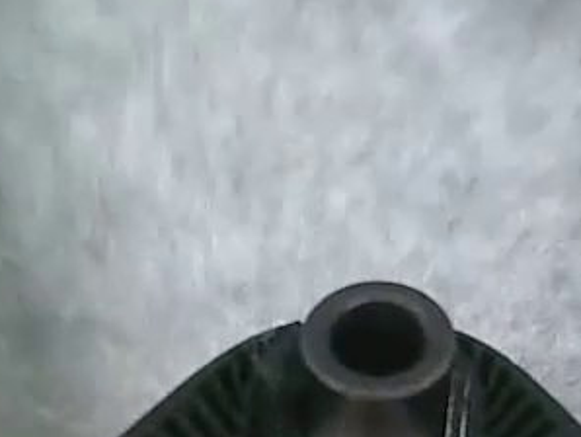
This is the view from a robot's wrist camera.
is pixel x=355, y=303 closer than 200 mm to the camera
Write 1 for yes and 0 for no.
1
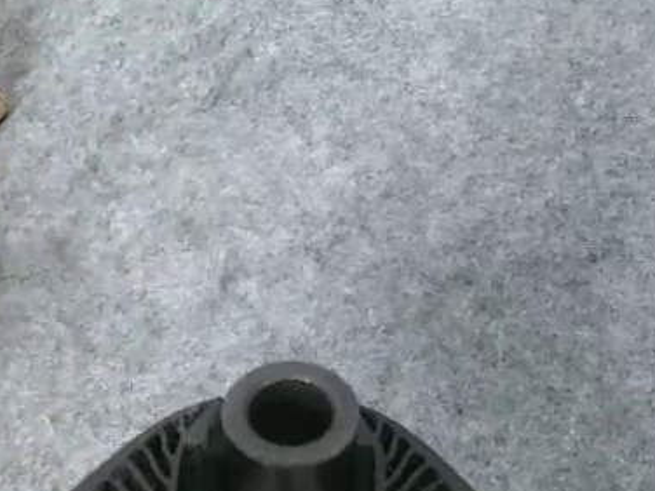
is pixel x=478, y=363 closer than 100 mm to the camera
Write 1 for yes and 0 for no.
0
